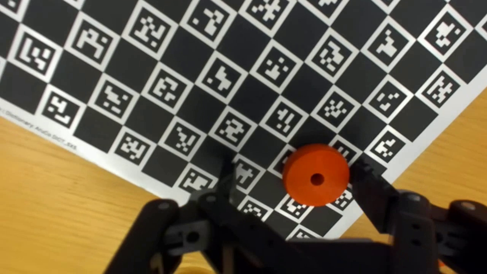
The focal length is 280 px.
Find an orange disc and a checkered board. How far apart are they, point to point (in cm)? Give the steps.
Orange disc: pixel (317, 172), depth ~ 15.2 cm
Checkered board: pixel (169, 86), depth ~ 14.3 cm
Difference in the image plane ~ 9.0 cm
Depth difference = 15.2 - 14.3 = 0.9 cm
Straight-line distance = sqrt(difference in the image plane**2 + depth difference**2) = sqrt(9.0**2 + 0.9**2) = 9.0 cm
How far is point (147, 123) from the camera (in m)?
0.149
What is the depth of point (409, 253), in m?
0.080
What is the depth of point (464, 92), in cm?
15.0
